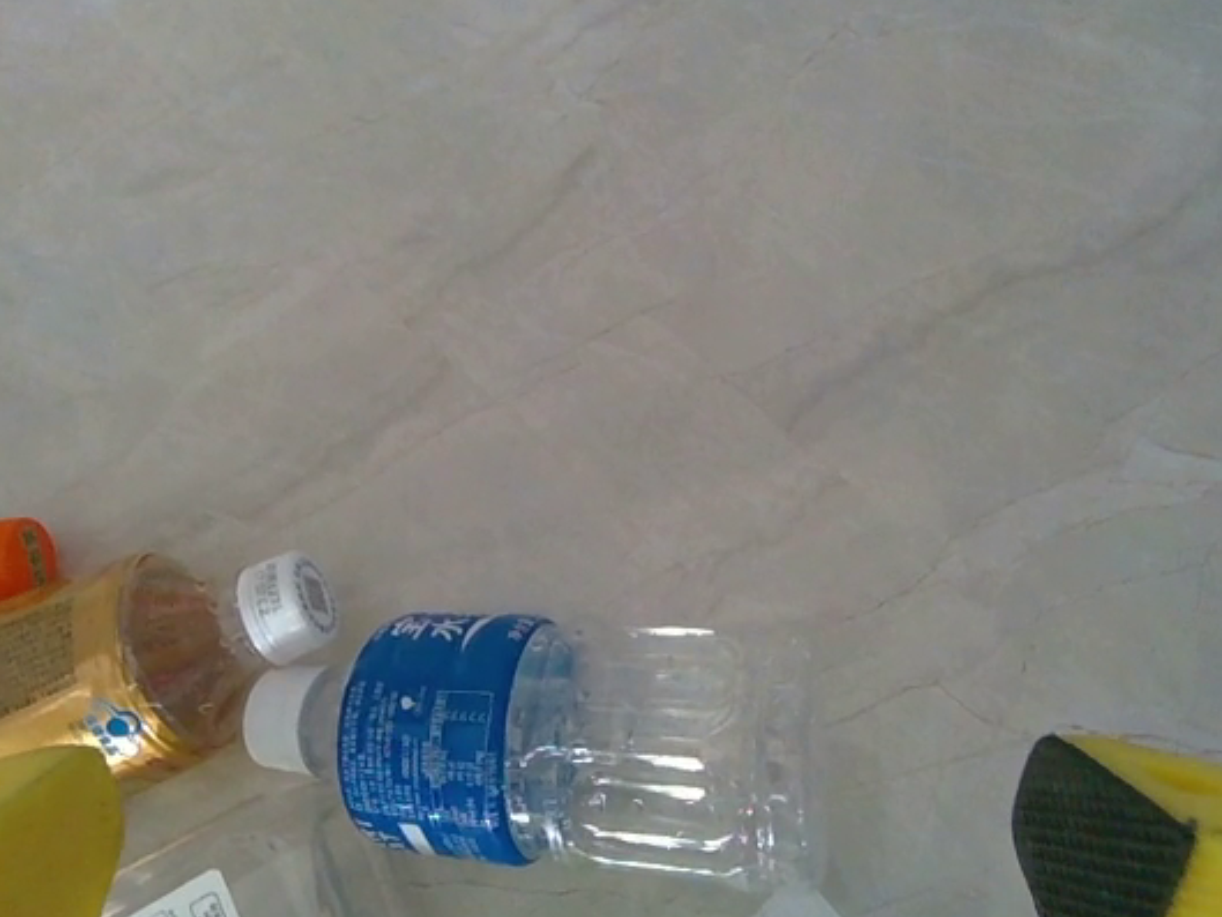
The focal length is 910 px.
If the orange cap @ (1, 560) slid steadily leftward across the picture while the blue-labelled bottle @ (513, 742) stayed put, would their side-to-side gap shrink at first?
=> no
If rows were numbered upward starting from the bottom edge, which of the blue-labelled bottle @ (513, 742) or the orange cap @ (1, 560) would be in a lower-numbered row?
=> the blue-labelled bottle
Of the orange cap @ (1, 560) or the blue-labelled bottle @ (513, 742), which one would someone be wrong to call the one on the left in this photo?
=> the blue-labelled bottle
